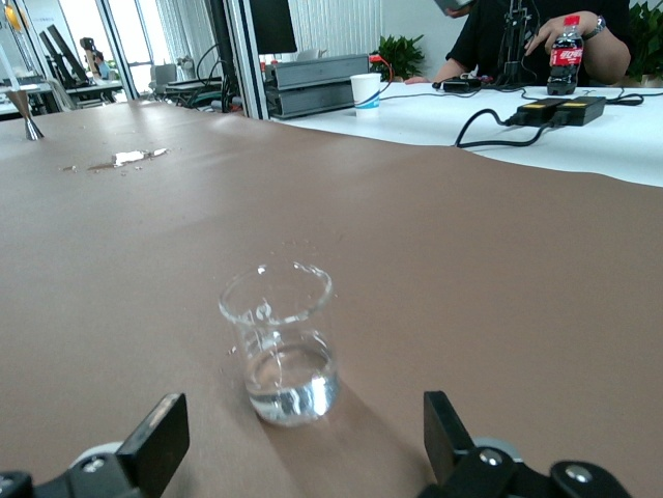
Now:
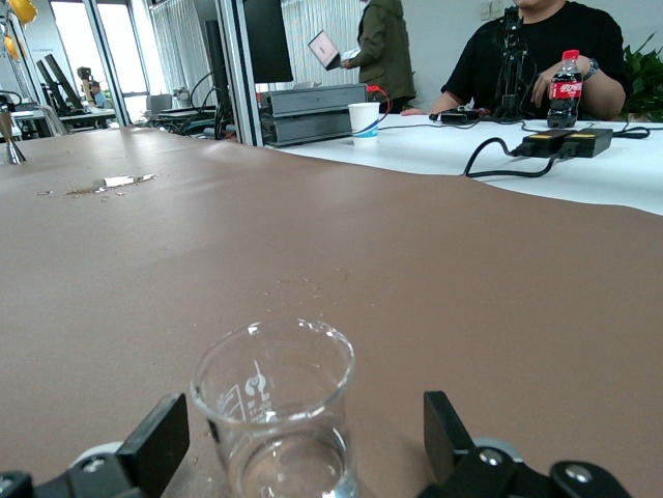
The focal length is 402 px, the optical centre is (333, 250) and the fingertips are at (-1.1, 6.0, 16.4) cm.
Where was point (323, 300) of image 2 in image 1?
[320, 257]
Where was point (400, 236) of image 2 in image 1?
[391, 202]
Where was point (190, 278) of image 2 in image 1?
[207, 241]
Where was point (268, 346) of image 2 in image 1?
[272, 287]
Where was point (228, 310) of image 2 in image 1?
[240, 267]
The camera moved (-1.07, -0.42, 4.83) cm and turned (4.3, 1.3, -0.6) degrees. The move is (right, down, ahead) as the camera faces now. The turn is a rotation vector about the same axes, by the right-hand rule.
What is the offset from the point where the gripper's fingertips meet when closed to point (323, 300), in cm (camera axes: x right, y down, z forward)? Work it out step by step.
Same point in image 1: (320, 257)
Lens distortion: small
Without the rotation = (320, 257) rotated by (-4.3, -1.3, 0.6) degrees = (311, 287)
Disparity in y = 287 - 300 = -13 px
Pixels from centre = 287 - 250 = 37 px
Depth = (focal length * move down - pixels from centre * move ahead) / disparity = (402 * (-0.42) - 37 * 4.83) / (-13) = (-168.84 - 178.71) / (-13) = -347.55 / (-13) = 26.7 cm
Right of the camera = (x - centre x) * depth / focal length = (323 - 333) * 26.7 / 402 = -0.7 cm
Down from the camera = (y - centre y) * depth / focal length = (300 - 250) * 26.7 / 402 = 3.3 cm
Offset = (right, down, depth) - fingertips = (-0.7, 3.3, 26.7) - (-1.1, 6.0, 16.4) = (0.4, -2.7, 10.3) cm
Is that point where the fingertips would close? no
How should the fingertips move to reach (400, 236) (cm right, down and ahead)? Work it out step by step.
Same point in image 1: (391, 202)
Lens distortion: small
Without the rotation = (391, 202) rotated by (-4.3, -1.3, 0.6) degrees = (382, 233)
Disparity in x = 382 - 400 = -18 px
Pixels from centre = 382 - 333 = 49 px
Depth = (focal length * move right - pixels from centre * move ahead) / disparity = (402 * (-1.07) - 49 * 4.83) / (-18) = (-430.14 - 236.67) / (-18) = -666.81 / (-18) = 37.0 cm
Right of the camera = (x - centre x) * depth / focal length = (400 - 333) * 37.0 / 402 = 6.2 cm
Down from the camera = (y - centre y) * depth / focal length = (236 - 250) * 37.0 / 402 = -1.3 cm
Offset = (right, down, depth) - fingertips = (6.2, -1.3, 37.0) - (-1.1, 6.0, 16.4) = (7.3, -7.3, 20.6) cm
Is that point where the fingertips would close? no
